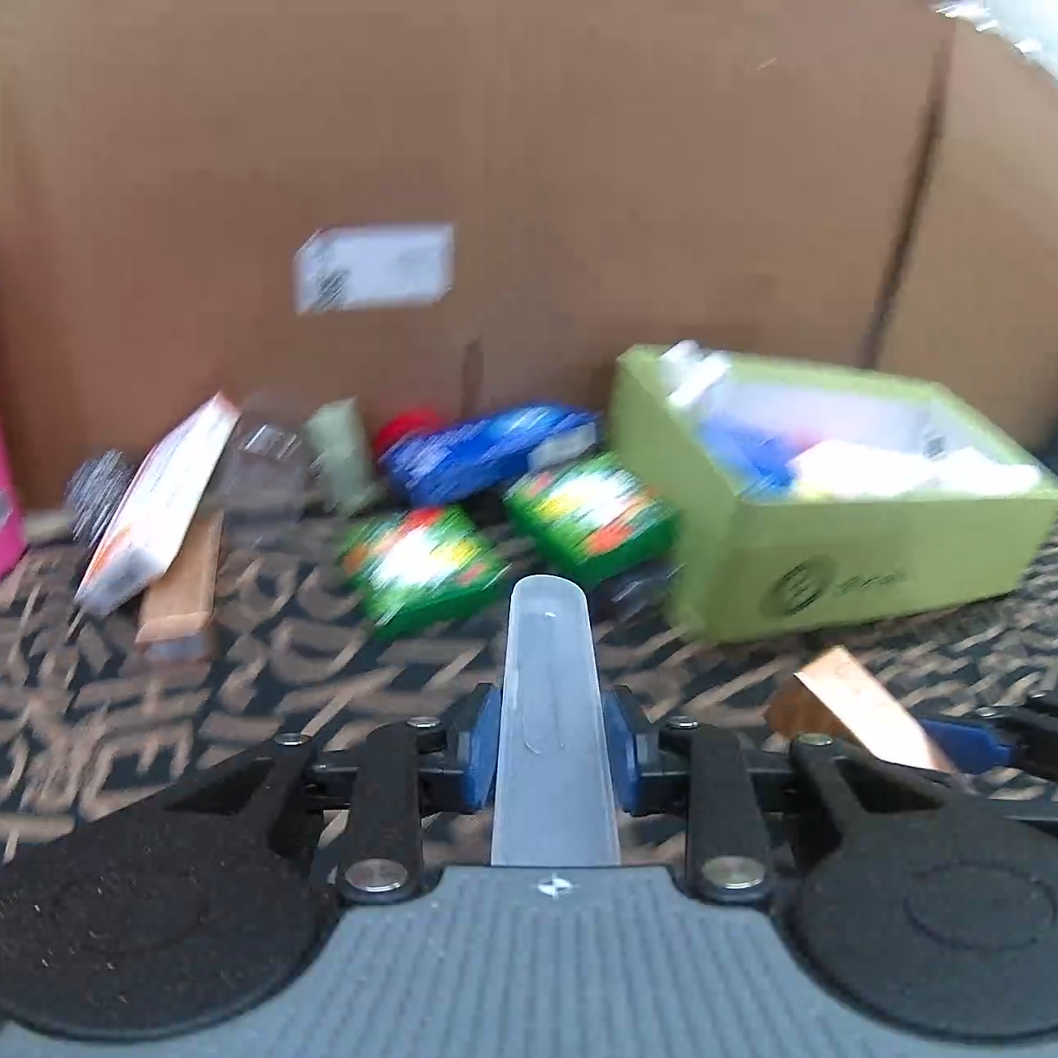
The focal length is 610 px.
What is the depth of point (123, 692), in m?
0.206
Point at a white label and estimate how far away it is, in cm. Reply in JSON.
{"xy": [382, 266], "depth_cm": 29.5}
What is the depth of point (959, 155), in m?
0.338
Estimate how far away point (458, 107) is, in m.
0.252
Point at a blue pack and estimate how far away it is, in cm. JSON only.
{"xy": [450, 465], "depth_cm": 30.5}
